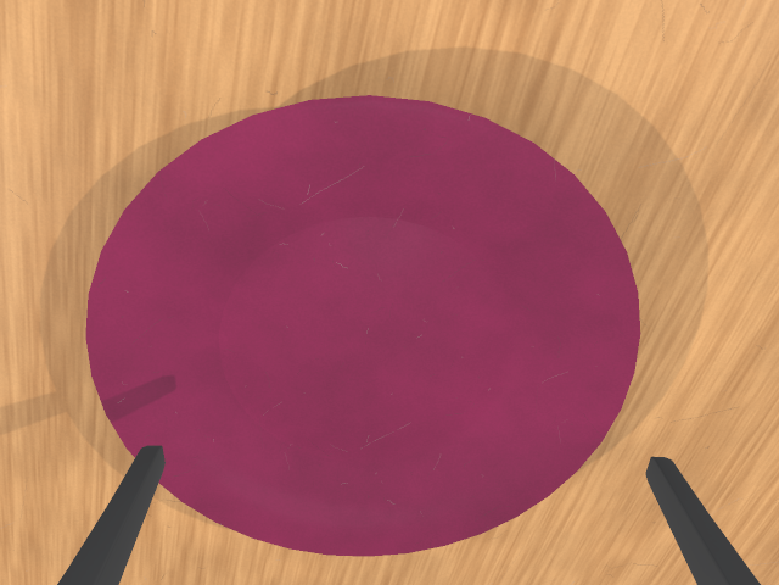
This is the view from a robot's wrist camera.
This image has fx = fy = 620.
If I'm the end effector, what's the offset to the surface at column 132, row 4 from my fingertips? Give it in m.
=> 0.077 m to the left, 0.080 m up, 0.101 m forward
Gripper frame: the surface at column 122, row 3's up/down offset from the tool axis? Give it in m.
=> 0.080 m up
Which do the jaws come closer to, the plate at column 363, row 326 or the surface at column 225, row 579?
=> the plate
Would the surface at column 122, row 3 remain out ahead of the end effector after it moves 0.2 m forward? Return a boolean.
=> false
